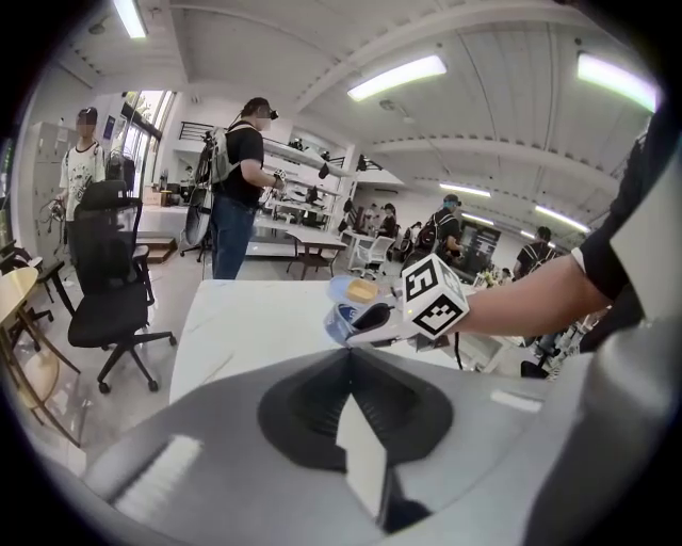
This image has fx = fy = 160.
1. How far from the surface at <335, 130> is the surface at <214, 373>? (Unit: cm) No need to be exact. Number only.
393
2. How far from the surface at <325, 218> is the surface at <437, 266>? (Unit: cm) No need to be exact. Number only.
400
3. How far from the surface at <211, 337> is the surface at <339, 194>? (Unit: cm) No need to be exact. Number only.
330
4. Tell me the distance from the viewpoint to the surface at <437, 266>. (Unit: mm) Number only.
196
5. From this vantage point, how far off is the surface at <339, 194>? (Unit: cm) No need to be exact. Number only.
310
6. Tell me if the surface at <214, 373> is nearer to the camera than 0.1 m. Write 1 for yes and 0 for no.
0
